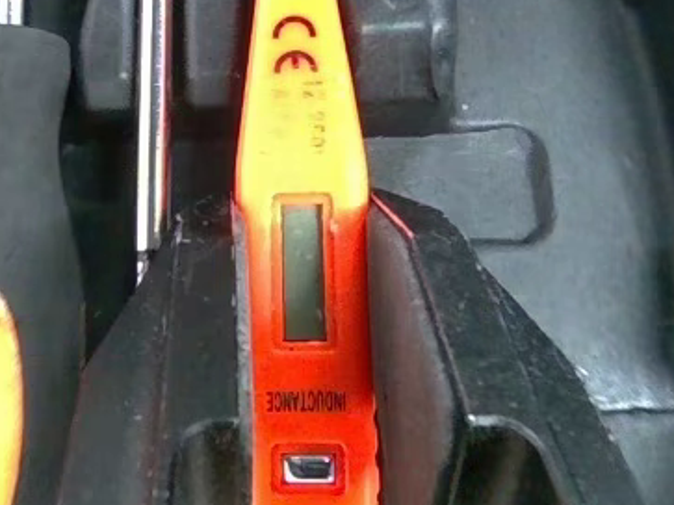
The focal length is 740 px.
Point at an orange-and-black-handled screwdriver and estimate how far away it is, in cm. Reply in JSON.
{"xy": [301, 194], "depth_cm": 9.2}
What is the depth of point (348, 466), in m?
0.09
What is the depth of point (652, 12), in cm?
11.8
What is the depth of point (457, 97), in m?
0.12
